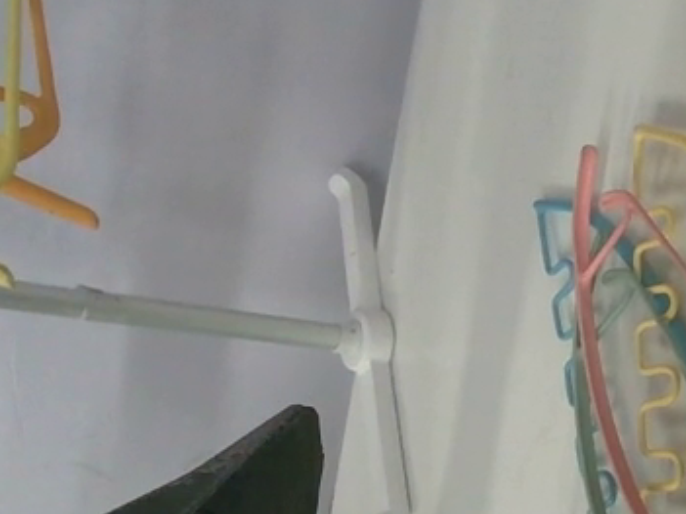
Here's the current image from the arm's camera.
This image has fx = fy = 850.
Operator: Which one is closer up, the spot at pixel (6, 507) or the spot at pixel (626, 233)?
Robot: the spot at pixel (626, 233)
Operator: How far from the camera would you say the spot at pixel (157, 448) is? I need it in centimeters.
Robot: about 86 centimeters
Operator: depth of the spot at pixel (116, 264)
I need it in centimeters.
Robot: about 82 centimeters
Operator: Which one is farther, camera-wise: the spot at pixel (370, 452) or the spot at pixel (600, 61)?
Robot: the spot at pixel (370, 452)
